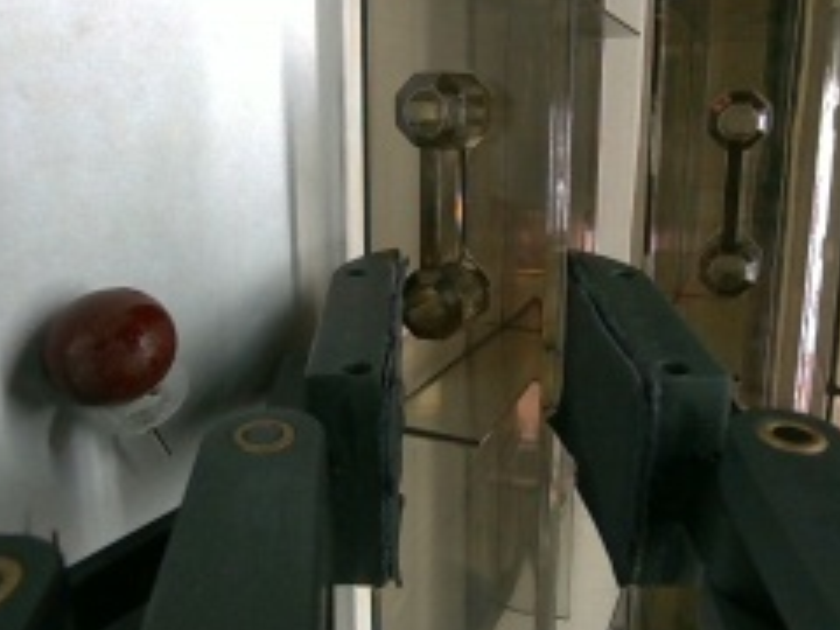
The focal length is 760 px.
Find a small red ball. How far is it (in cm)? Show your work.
Location: (110, 344)
Edge pixels: (43, 346), (176, 346)
Apparent size = 176 − 43 = 133 px
Physical size ≈ 1.1 cm
Distance from the camera = focal length × physical size / apparent size = 760 × 1.1 / 133 = 6.3 cm
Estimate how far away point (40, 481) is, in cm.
6.8
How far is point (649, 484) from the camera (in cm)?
7.0
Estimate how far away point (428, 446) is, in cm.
10.4
